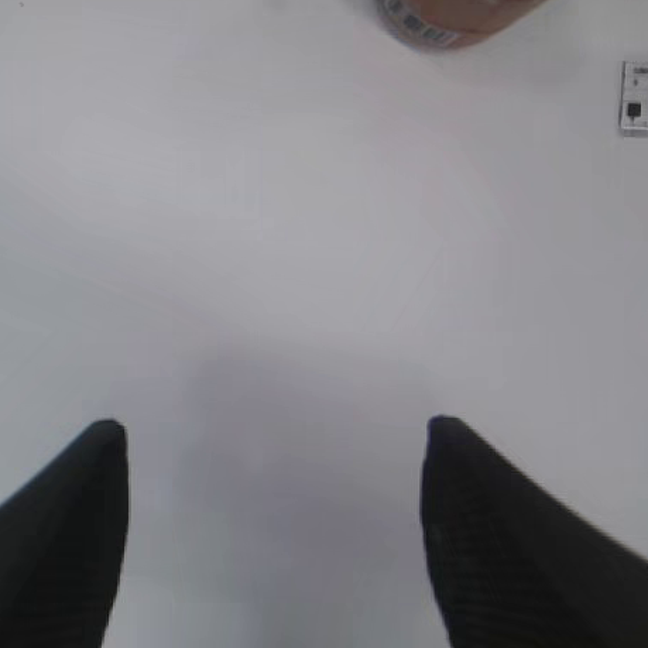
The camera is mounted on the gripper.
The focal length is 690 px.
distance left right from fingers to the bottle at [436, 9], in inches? 2.0 in right
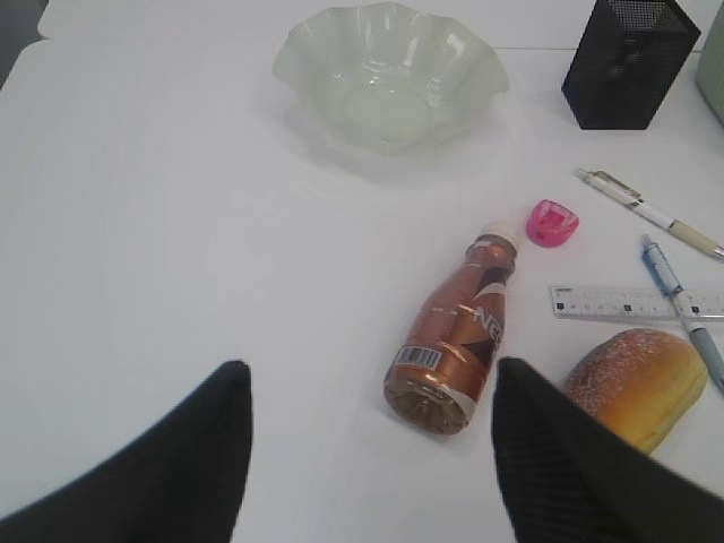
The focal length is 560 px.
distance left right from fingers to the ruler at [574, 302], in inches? 6.3 in right
